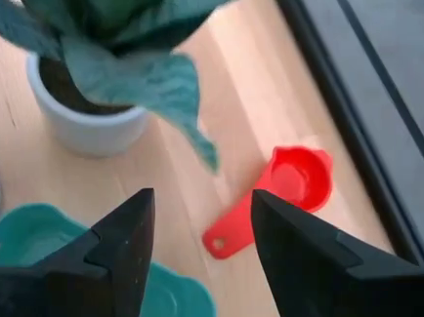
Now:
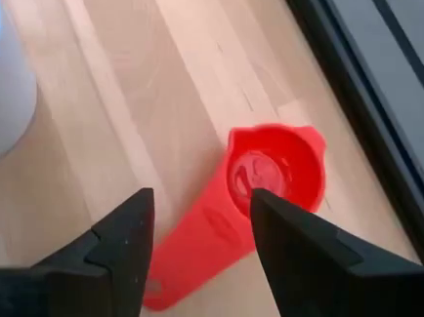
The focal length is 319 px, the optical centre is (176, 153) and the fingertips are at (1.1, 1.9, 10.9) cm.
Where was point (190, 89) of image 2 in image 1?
[245, 121]
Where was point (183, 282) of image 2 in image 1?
[239, 240]
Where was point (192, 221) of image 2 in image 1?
[244, 205]
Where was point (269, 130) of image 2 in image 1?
[297, 150]
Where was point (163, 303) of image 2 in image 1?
[224, 254]
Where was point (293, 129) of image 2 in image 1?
[313, 151]
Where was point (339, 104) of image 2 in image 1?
[343, 142]
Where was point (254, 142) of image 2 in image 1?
[288, 157]
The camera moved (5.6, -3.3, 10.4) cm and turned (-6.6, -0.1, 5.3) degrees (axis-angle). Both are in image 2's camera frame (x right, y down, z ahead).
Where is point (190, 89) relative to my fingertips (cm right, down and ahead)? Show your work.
In image 1: (245, 121)
Lens distortion: small
With the camera's turn undone = (245, 121) rotated by (6.6, 0.1, -5.3) degrees = (242, 77)
Disparity in x = 242 - 190 = 52 px
Pixels from centre = 242 - 176 = 66 px
Depth = (focal length * move right - pixels from centre * move ahead) / disparity = (319 * 5.6 - 66 * 10.4) / 52 = (1786.4 - 686.4) / 52 = 1100 / 52 = 21.2 cm
Right of the camera = (x - centre x) * depth / focal length = (190 - 176) * 21.2 / 319 = 0.9 cm
Down from the camera = (y - centre y) * depth / focal length = (89 - 153) * 21.2 / 319 = -4.3 cm
From the fingertips = (right, down, depth) - fingertips = (0.9, -4.3, 21.2) - (1.1, 1.9, 10.9) = (-0.2, -6.2, 10.3) cm
Would closing now pinch that exact spot? no
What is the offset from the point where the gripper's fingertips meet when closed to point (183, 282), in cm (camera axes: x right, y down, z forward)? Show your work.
In image 1: (239, 240)
Lens distortion: small
With the camera's turn undone = (239, 240) rotated by (6.6, 0.1, -5.3) degrees = (244, 196)
Disparity in y = 196 - 282 = -86 px
Pixels from centre = 196 - 153 = 43 px
Depth = (focal length * move down - pixels from centre * move ahead) / disparity = (319 * (-3.3) - 43 * 10.4) / (-86) = (-1052.7 - 447.2) / (-86) = -1499.9 / (-86) = 17.4 cm
Right of the camera = (x - centre x) * depth / focal length = (183 - 176) * 17.4 / 319 = 0.4 cm
Down from the camera = (y - centre y) * depth / focal length = (282 - 153) * 17.4 / 319 = 7.0 cm
From the fingertips = (right, down, depth) - fingertips = (0.4, 7.0, 17.4) - (1.1, 1.9, 10.9) = (-0.7, 5.1, 6.5) cm
Would closing now pinch that exact spot? no
